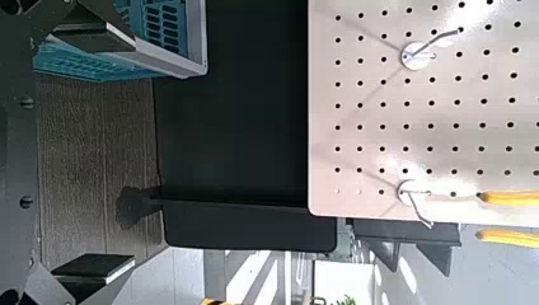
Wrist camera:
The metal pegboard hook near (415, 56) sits 339 millimeters from the camera.
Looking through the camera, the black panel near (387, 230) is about 1809 millimeters away.
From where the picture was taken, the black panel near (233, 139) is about 430 millimeters away.
